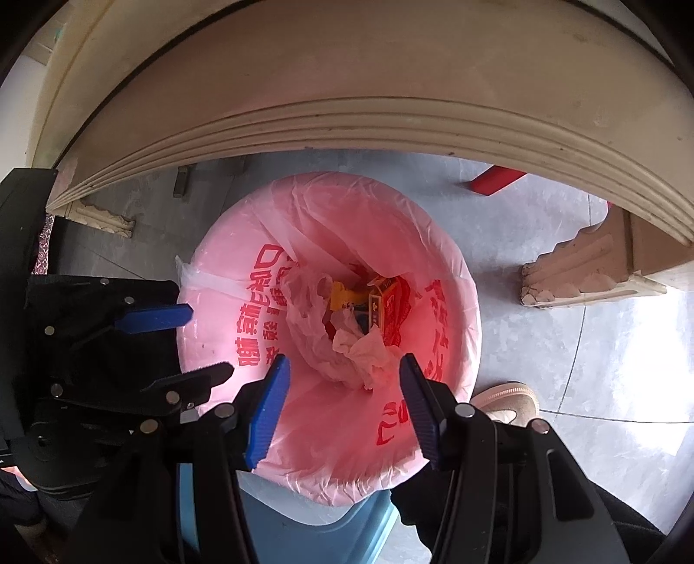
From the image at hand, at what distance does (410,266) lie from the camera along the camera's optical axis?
9.16 inches

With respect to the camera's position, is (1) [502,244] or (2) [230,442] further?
(1) [502,244]

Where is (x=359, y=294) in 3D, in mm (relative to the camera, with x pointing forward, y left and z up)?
(382, -23, -2)

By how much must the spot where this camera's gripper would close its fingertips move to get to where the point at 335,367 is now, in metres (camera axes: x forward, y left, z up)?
(0.234, 0.013, -0.068)

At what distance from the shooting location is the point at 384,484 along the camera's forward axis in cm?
15.3

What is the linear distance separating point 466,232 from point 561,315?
9.15 inches

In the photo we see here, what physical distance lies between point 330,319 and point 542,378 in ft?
1.240

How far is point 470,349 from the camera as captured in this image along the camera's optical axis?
15.2 centimetres

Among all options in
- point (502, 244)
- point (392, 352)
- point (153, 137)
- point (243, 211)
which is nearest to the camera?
point (153, 137)

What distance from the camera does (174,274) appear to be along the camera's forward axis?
0.619 metres

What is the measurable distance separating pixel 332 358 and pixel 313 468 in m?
0.181

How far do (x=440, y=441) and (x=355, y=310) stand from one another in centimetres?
31.0

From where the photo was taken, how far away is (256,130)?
0.095 meters

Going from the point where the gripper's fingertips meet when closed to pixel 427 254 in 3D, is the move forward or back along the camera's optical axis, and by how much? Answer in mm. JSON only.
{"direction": "forward", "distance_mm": 50}

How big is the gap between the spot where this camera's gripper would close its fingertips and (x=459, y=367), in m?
0.078

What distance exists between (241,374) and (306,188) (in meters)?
0.208

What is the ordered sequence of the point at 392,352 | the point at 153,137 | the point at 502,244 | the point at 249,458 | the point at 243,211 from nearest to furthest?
1. the point at 249,458
2. the point at 153,137
3. the point at 243,211
4. the point at 392,352
5. the point at 502,244

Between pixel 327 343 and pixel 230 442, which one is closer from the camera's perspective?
pixel 230 442

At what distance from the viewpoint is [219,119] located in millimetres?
89

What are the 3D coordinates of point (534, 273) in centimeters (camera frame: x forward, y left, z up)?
(31.9, -28.1, 2.9)

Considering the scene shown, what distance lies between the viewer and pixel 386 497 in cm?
32.4

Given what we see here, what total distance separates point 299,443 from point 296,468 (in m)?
0.041

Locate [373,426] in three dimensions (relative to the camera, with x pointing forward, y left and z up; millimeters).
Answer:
(235, -29, -129)

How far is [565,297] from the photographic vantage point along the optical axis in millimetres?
234

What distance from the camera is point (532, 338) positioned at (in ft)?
1.194

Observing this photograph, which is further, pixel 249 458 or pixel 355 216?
pixel 355 216

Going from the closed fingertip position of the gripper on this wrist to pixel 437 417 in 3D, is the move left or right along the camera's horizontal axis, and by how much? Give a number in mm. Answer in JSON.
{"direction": "right", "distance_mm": 29}
